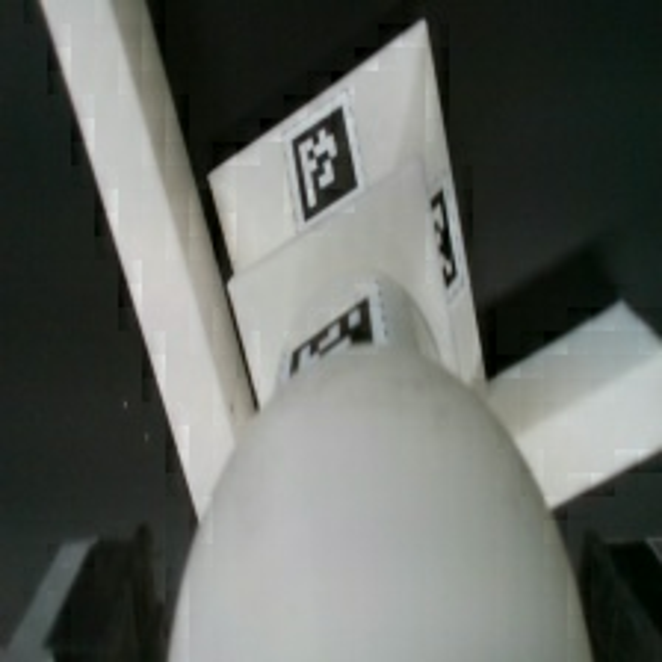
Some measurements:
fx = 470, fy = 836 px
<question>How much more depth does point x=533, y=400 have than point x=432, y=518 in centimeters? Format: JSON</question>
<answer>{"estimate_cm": 12.4}</answer>
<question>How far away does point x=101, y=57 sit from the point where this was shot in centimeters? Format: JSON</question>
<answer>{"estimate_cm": 14.8}</answer>
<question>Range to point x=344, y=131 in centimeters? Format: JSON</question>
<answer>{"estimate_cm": 16.5}</answer>
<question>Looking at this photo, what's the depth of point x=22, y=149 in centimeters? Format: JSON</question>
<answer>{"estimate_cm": 18.2}</answer>
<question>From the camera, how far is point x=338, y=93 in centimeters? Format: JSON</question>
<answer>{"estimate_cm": 16.8}</answer>
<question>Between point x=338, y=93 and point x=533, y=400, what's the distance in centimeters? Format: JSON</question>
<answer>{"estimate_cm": 9.7}</answer>
